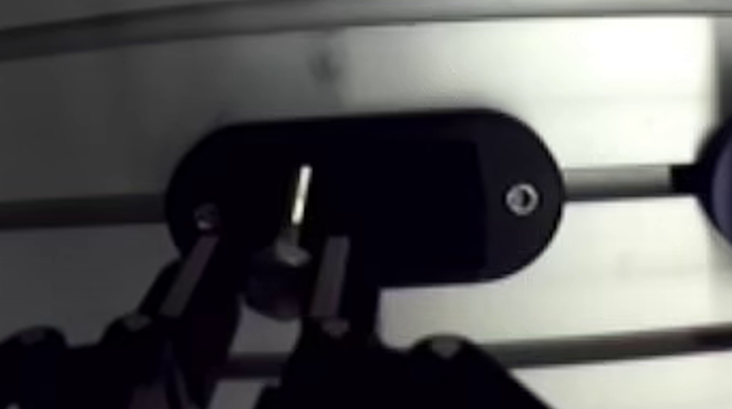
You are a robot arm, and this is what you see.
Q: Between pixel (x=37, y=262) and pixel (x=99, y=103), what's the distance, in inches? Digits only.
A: 2.1
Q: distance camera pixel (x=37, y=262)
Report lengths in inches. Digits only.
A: 9.1
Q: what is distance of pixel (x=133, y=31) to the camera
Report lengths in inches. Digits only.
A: 8.5
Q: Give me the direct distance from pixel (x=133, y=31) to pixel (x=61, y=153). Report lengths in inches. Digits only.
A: 1.6
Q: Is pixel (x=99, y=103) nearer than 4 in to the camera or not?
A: Nope
